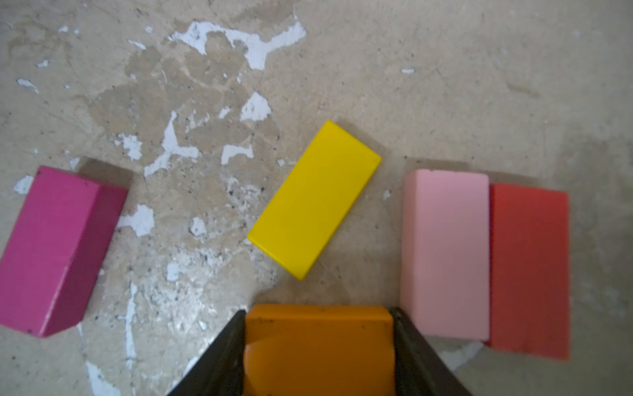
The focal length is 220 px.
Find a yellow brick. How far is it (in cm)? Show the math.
Position in the image: (313, 200)
Edge pixels: (273, 260), (356, 139)
Apparent span = sqrt((356 - 273)^2 + (260 - 139)^2) = 147 px
Real span ≈ 5.7 cm
Depth = focal length * real span / apparent span = 220 * 5.7 / 147 = 8.5 cm
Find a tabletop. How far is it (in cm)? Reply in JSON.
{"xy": [445, 86], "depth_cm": 11.0}
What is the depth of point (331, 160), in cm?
9.3
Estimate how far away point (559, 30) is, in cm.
11.3
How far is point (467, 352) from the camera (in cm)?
9.7
